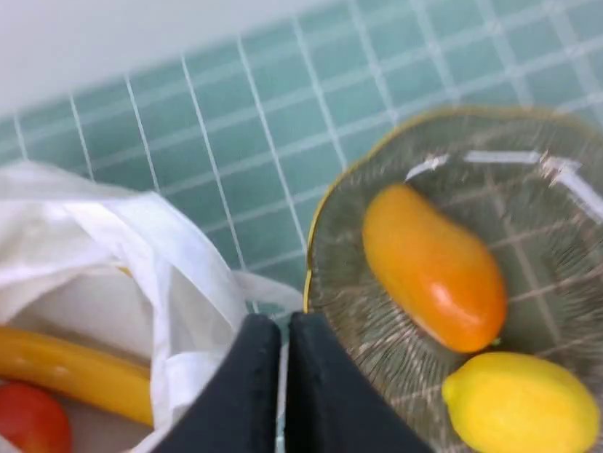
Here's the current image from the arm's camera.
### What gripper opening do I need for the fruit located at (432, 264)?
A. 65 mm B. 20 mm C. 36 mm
A. 65 mm

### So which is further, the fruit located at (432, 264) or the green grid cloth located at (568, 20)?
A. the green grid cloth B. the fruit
A. the green grid cloth

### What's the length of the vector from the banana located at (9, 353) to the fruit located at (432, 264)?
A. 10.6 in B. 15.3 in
A. 10.6 in

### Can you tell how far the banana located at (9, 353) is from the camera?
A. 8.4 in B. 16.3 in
B. 16.3 in

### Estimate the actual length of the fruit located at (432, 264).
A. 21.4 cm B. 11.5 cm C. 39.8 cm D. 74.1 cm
B. 11.5 cm

